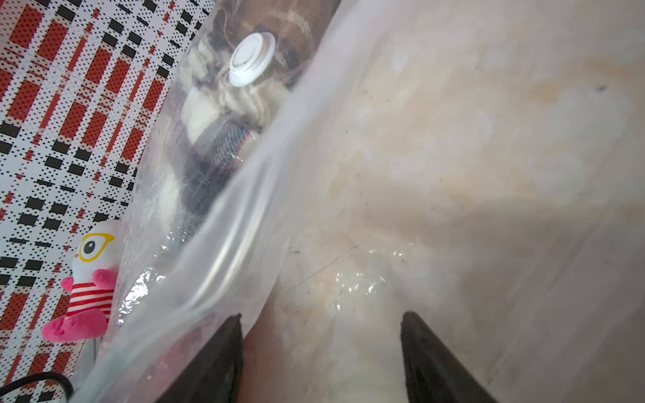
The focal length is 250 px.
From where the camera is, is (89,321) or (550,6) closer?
(550,6)

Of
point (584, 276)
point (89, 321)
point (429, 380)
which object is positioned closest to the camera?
point (429, 380)

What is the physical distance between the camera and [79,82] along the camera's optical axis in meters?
0.490

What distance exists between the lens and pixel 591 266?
9.5 cm

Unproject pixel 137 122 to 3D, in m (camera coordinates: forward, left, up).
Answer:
(0.566, 0.424, 0.169)

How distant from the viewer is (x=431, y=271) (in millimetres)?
131

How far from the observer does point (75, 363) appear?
22.36 inches

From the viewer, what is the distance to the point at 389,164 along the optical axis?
0.532 feet

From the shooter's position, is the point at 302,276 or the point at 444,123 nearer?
the point at 444,123

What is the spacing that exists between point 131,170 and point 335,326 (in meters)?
0.628

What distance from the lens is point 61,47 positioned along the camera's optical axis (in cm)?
46.4

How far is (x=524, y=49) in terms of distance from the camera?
128mm

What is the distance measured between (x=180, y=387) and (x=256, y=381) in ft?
0.486

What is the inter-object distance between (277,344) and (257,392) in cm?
3.4

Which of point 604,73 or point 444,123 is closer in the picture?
point 604,73

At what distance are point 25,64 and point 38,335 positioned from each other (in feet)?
1.629

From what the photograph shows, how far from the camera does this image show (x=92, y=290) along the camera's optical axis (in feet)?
1.339

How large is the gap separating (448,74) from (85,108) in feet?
2.203

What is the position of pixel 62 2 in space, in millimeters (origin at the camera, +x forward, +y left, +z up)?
(454, 491, 351)

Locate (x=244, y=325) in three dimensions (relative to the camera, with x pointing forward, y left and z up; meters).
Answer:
(0.211, 0.064, -0.095)

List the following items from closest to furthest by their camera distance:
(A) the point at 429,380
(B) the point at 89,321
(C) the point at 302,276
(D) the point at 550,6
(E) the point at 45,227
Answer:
1. (A) the point at 429,380
2. (D) the point at 550,6
3. (C) the point at 302,276
4. (B) the point at 89,321
5. (E) the point at 45,227

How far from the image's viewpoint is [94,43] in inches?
19.45
